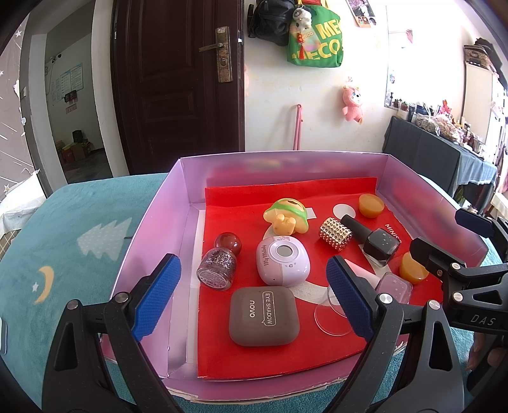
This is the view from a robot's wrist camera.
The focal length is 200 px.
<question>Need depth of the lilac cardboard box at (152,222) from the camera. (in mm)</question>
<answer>roughly 137mm</answer>
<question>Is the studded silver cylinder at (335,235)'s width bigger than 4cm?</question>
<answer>no</answer>
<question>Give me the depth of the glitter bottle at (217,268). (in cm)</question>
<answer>roughly 14.4cm</answer>
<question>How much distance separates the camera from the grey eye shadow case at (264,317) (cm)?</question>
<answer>roughly 11.2cm</answer>
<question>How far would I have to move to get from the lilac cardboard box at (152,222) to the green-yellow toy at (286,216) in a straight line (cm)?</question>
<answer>roughly 12.1cm</answer>
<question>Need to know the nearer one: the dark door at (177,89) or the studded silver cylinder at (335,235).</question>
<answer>the studded silver cylinder</answer>
